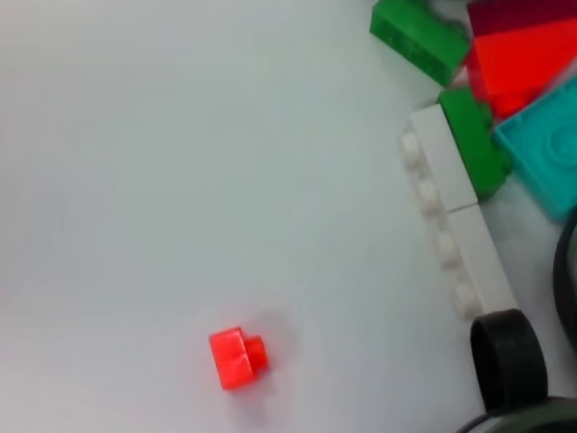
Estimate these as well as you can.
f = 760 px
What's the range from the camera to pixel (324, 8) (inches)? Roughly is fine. Around 10 inches.
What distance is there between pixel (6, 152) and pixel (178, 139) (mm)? Around 55 millimetres.
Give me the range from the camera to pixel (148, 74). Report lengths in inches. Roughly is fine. Around 10 inches.
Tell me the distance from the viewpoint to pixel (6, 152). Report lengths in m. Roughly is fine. Around 0.24 metres.
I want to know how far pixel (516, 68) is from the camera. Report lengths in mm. Around 225 millimetres.
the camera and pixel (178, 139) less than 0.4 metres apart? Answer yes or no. Yes.
